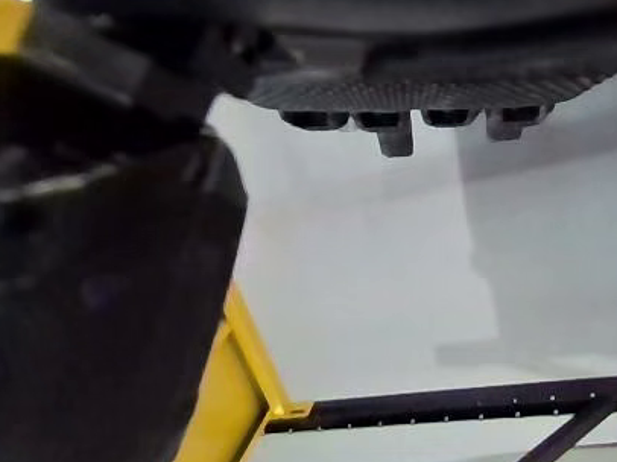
* **real distance pixel (287, 78) to pixel (187, 184):** 2cm
* **real distance pixel (363, 64) to pixel (389, 414):** 69cm
* **real distance pixel (537, 8) to pixel (55, 412):** 8cm
* **farther object (pixel (187, 184) | pixel (537, 8)):** pixel (187, 184)
* **pixel (287, 78) camera range:** 7cm
